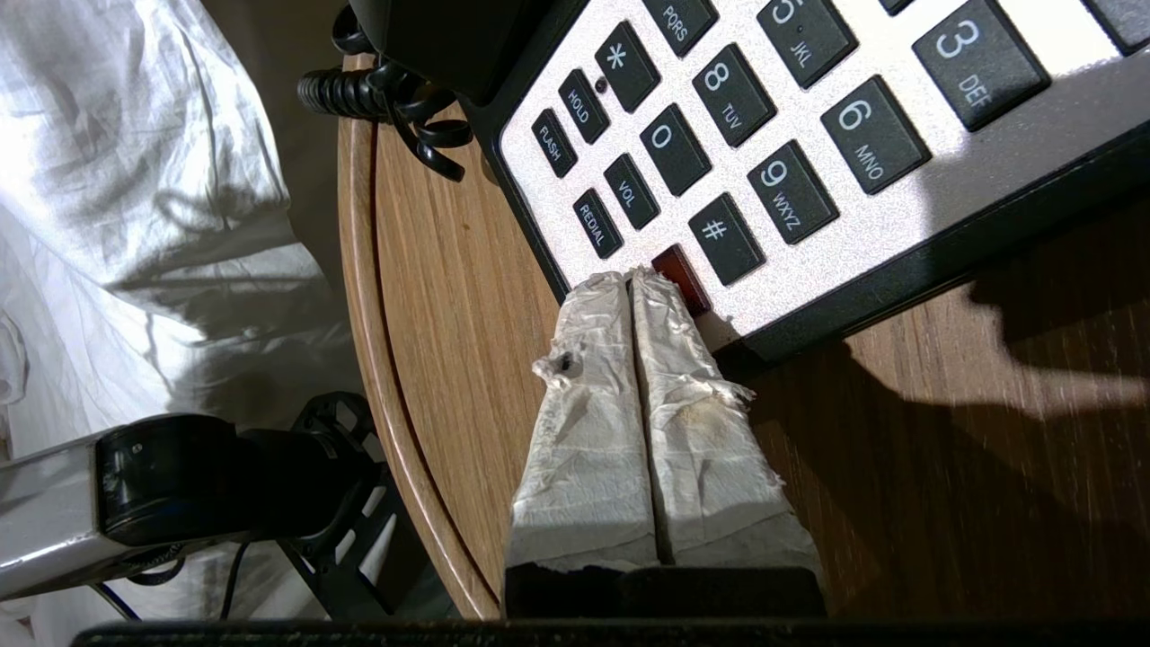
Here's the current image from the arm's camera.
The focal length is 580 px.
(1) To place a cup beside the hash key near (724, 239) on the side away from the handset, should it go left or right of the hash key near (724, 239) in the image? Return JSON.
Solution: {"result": "right"}
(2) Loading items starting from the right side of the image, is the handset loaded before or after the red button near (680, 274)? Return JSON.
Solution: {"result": "after"}
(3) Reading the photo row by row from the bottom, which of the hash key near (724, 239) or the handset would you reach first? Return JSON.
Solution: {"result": "the hash key"}
